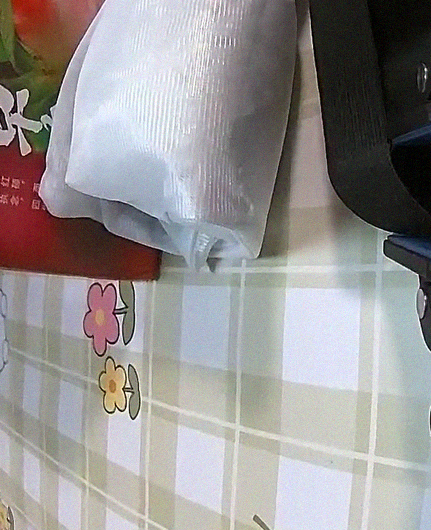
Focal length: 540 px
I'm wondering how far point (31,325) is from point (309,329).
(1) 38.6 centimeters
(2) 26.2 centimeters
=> 2
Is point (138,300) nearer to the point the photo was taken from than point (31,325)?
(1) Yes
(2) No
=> 1
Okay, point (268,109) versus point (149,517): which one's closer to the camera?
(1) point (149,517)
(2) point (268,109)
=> 2
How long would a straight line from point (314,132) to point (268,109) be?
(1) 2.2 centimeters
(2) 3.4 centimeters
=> 2
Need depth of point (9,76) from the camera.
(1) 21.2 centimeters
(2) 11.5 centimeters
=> 1
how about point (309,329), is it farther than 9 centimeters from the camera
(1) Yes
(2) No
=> 1
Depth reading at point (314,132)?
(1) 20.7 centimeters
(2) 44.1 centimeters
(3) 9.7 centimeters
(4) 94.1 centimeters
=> 1
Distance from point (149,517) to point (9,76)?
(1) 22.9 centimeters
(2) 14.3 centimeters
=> 1
